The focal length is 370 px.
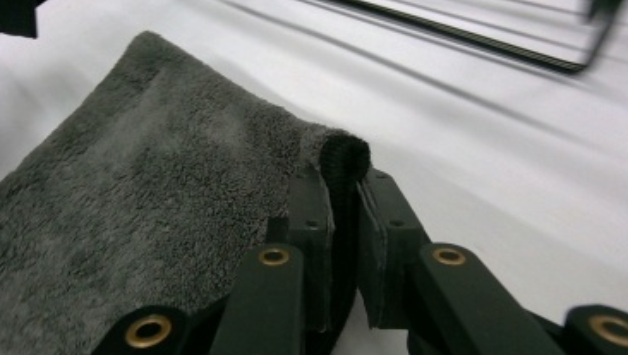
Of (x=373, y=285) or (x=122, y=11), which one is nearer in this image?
(x=373, y=285)

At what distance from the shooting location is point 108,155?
0.151 meters

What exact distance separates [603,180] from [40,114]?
0.906ft

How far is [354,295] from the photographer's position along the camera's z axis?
95 millimetres

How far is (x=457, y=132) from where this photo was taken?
14.0 cm

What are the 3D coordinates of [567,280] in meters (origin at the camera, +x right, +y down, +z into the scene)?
(0.072, 0.029, 0.107)

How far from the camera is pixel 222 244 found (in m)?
0.106

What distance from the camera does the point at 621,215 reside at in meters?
0.113

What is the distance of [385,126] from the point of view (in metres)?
0.150

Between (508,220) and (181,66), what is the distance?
5.63 inches

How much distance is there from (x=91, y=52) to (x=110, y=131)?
0.116 metres

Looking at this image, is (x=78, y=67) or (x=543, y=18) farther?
(x=78, y=67)

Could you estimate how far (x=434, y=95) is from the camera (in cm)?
15.2

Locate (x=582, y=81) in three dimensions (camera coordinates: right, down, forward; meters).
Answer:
(0.099, -0.036, 0.139)

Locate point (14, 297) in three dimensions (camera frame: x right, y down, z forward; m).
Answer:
(-0.101, 0.040, 0.123)

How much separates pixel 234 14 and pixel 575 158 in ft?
0.612

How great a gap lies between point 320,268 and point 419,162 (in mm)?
79

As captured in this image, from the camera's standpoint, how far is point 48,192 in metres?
0.148

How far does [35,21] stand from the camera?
7.24 inches

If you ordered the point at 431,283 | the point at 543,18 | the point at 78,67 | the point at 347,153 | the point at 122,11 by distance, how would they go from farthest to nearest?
the point at 122,11
the point at 78,67
the point at 543,18
the point at 347,153
the point at 431,283

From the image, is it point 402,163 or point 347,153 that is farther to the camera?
point 402,163

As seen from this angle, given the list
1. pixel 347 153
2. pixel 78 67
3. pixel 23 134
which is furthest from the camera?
pixel 78 67

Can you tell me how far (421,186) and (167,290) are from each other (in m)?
0.089
